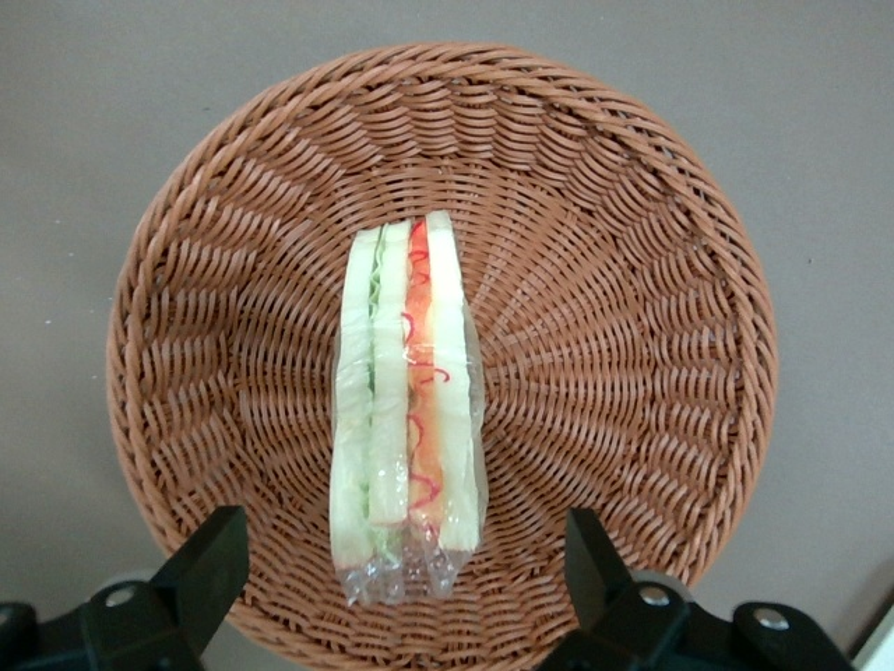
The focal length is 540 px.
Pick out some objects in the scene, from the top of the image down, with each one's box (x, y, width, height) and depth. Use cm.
brown wicker basket: [108, 43, 669, 627], 27.1 cm
wrapped sandwich: [330, 211, 158, 392], 17.1 cm

